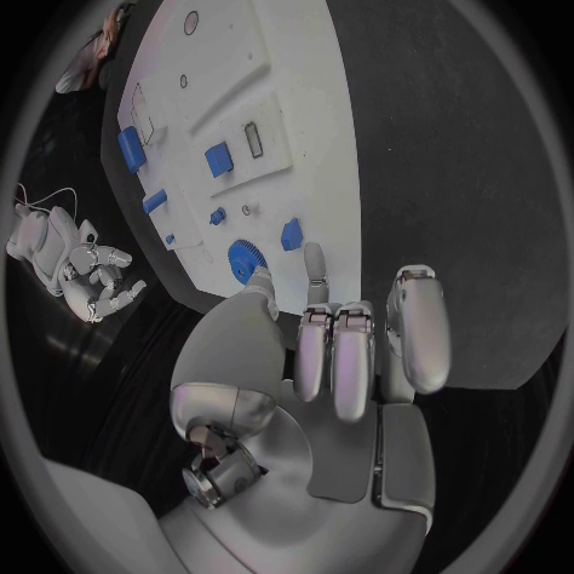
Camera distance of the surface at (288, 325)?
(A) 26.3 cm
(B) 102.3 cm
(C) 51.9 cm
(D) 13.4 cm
(A) 26.3 cm
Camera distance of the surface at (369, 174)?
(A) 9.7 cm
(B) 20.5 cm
(A) 9.7 cm
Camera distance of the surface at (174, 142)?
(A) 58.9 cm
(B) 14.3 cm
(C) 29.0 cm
(B) 14.3 cm
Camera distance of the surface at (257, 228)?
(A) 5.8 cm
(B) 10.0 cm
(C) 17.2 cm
(C) 17.2 cm
